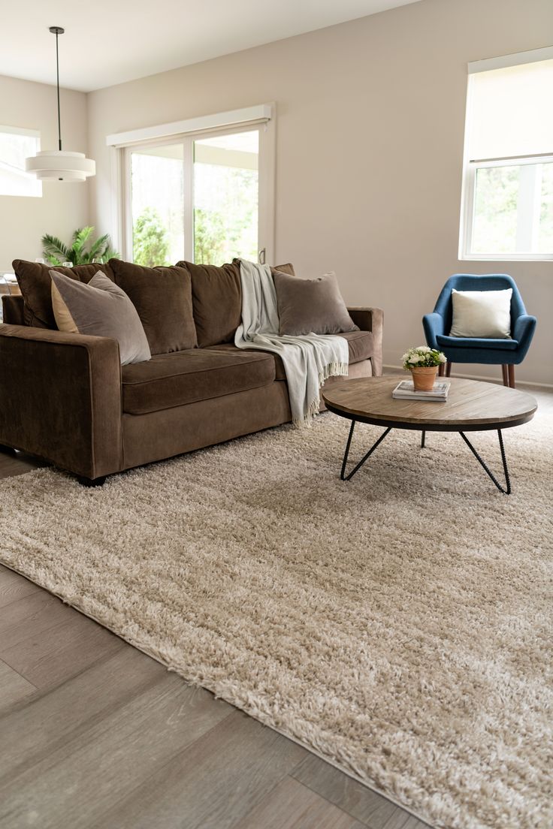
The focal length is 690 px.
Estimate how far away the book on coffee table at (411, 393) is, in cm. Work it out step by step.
Edge pixels: (392, 390), (448, 391)
Real size ≈ 23.7 cm
Size in pixels = √((448 − 392)² + (391 − 390)²) = 56 px
Depth = focal length × real size / size in pixels = 690 × 23.7 / 56 = 292.0 cm
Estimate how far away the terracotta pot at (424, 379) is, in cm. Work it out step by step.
Edge pixels: (410, 370), (438, 370)
Real size ≈ 12.1 cm
Size in pixels = 438 − 410 = 28 px
Depth = focal length × real size / size in pixels = 690 × 12.1 / 28 = 298.2 cm
